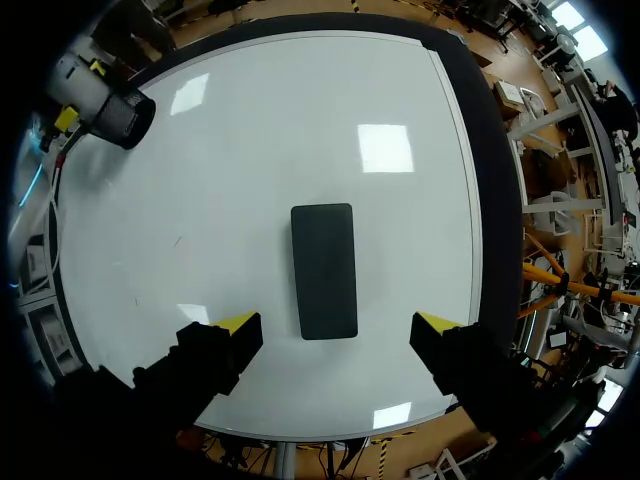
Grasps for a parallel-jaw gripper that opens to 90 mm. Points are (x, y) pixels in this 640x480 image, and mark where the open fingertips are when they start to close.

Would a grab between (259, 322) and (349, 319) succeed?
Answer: No

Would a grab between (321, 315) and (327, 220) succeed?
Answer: No

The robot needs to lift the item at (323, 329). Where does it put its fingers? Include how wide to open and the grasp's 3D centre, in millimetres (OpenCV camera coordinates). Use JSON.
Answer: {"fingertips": [[286, 271], [362, 266]], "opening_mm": 69, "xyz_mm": [-7, 26, 187]}

